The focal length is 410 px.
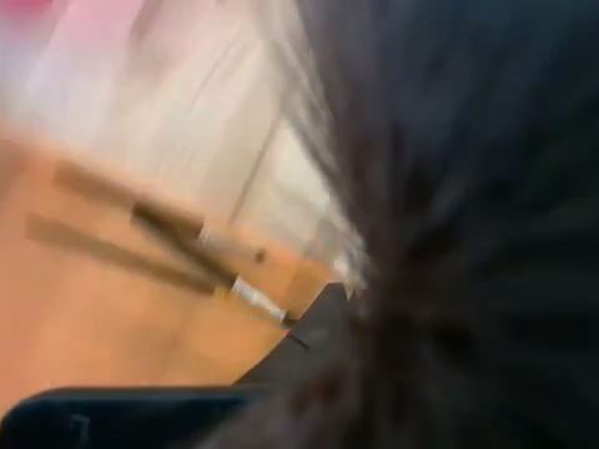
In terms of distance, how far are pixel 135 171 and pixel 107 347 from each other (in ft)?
0.40

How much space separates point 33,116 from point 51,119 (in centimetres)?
1.2

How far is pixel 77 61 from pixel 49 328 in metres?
0.19

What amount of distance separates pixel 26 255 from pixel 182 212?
107mm

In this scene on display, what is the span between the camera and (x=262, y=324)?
0.938 ft

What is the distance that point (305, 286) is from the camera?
0.29m

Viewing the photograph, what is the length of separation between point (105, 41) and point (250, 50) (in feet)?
0.33

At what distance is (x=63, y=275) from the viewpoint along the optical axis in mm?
287

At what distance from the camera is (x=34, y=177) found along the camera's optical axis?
29.1cm

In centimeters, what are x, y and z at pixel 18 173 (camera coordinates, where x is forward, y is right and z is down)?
(29.1, -19.1, -3.4)

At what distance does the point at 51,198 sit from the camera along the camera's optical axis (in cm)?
29.0

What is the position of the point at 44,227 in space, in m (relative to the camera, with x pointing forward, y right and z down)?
(0.289, -0.173, 0.002)

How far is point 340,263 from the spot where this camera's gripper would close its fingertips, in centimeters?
18.2

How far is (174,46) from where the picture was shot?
11.80 inches

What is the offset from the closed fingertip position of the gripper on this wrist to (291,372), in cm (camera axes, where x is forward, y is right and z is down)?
(-4.7, -2.0, 0.2)

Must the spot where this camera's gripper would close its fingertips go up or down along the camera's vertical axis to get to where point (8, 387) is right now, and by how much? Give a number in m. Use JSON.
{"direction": "down", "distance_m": 0.088}

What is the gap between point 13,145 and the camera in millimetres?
292

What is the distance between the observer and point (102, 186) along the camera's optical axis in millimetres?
291

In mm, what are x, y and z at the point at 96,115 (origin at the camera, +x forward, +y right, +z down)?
(295, -141, -77)

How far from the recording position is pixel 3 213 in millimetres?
289

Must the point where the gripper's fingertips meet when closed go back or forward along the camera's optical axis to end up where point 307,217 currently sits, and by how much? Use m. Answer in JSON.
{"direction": "forward", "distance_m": 0.184}

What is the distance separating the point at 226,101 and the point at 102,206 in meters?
0.11
